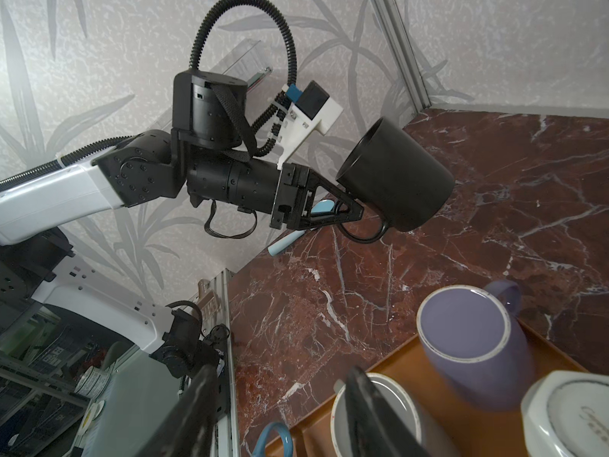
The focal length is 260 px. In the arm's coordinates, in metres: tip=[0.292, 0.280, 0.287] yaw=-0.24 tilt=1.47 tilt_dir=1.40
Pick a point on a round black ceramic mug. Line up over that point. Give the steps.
Round black ceramic mug: pixel (395, 174)
Where the gripper would land: below the image
Offset right in the image ≈ 0.095 m
Offset up in the image ≈ 0.189 m
Image right, in the arm's axes = (cos(yaw), sin(yaw)) = (cos(-0.24), sin(-0.24)) = (0.971, -0.238)
Image up, in the arm's axes = (-sin(yaw), cos(yaw)) = (0.238, 0.971)
Move = offset right × image right + offset up × image up = 0.095 × (0.971, -0.238) + 0.189 × (0.238, 0.971) = (0.137, 0.161) m
Target = tip + move = (0.292, 0.280) + (0.137, 0.161) = (0.429, 0.441) m
Length of the move = √(0.137² + 0.161²) = 0.211 m
Lined up before moving (within 0.02 m)? 0.211 ≥ 0.02, so no
